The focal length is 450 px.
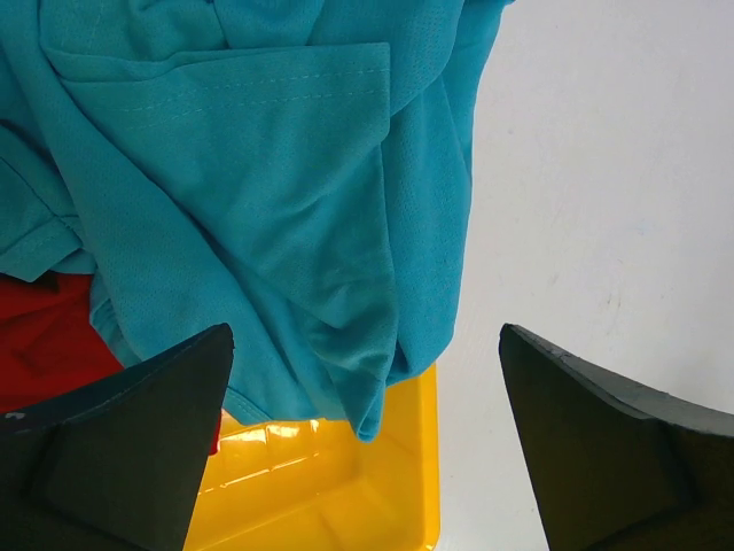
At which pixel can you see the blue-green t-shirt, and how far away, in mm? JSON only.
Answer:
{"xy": [229, 184], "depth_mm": 170}

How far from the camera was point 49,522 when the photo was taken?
0.224 feet

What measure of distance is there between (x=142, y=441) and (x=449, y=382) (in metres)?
0.24

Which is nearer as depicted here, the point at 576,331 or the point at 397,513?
the point at 397,513

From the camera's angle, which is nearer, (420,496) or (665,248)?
(420,496)

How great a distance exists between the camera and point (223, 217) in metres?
0.17

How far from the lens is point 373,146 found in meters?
0.17

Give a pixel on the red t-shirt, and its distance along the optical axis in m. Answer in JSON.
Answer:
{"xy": [46, 333], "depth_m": 0.185}

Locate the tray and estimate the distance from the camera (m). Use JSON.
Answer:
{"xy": [344, 482], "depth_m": 0.271}

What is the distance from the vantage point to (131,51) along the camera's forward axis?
151 millimetres

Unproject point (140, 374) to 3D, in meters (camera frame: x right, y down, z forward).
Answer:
(-0.050, 0.020, 0.100)

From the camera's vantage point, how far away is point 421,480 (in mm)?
233

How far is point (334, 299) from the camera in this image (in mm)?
188

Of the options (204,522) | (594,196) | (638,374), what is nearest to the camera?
(204,522)

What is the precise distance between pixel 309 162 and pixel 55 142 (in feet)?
0.28

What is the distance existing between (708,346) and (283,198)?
506 mm

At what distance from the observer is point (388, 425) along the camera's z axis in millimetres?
248

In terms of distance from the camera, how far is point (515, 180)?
0.31m

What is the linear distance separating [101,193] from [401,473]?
0.639 feet

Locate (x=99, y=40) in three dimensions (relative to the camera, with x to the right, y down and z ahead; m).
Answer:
(-0.088, -0.080, 0.147)
